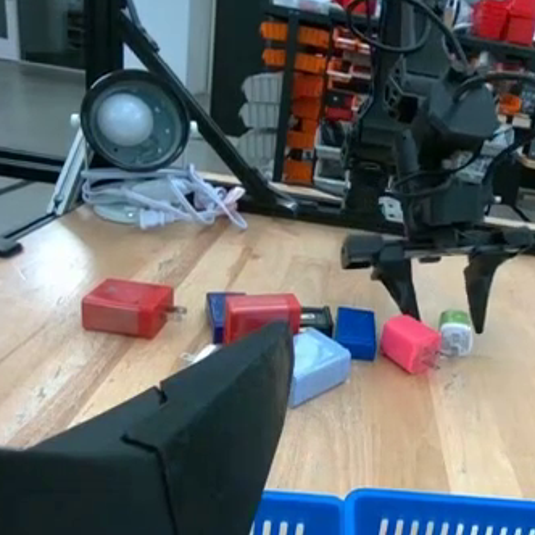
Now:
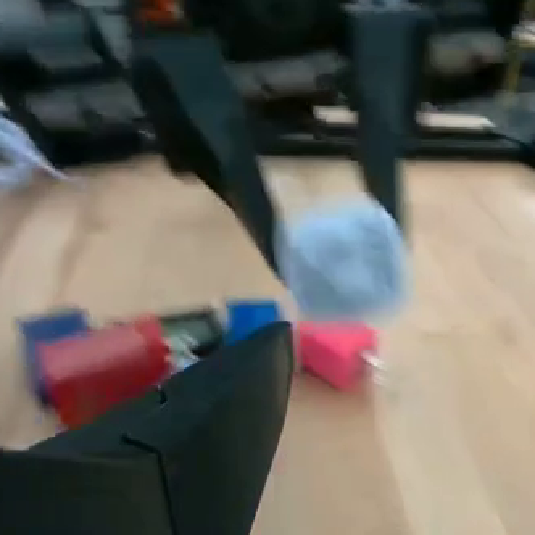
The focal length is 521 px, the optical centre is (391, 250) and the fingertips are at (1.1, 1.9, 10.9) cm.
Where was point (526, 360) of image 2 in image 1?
out of view
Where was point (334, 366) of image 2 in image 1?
[406, 353]
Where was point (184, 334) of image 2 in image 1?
[307, 318]
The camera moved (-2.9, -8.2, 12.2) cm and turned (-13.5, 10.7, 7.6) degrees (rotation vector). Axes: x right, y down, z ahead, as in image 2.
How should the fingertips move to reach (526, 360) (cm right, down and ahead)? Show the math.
Same point in image 1: out of view, so can't triangulate
Estimated depth ≈ 35.9 cm
Right of the camera = (x - centre x) · depth / focal length = (526 - 391) · 35.9 / 521 = 9.3 cm
Down from the camera = (y - centre y) · depth / focal length = (360 - 250) · 35.9 / 521 = 7.6 cm
From the fingertips = (right, down, depth) - fingertips = (9.3, 7.6, 35.9) - (1.1, 1.9, 10.9) = (8.2, 5.7, 25.0) cm
Between the fingers? no
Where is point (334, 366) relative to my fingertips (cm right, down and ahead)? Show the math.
Same point in image 1: (406, 353)
Lens distortion: small
With the camera's turn undone = (406, 353) rotated by (13.5, -10.7, -7.6) degrees = (314, 233)
Disparity in y = 233 - 366 = -133 px
Pixels from centre = 233 - 250 = -17 px
Depth = (focal length · move down - pixels from centre · move ahead) / disparity = (521 · (-8.2) - (-17) · 12.2) / (-133) = (-4272.2 - (-207.4)) / (-133) = -4064.8 / (-133) = 30.6 cm
Right of the camera = (x - centre x) · depth / focal length = (334 - 391) · 30.6 / 521 = -3.3 cm
Down from the camera = (y - centre y) · depth / focal length = (366 - 250) · 30.6 / 521 = 6.8 cm
From the fingertips = (right, down, depth) - fingertips = (-3.3, 6.8, 30.6) - (1.1, 1.9, 10.9) = (-4.4, 4.9, 19.7) cm
Between the fingers? no
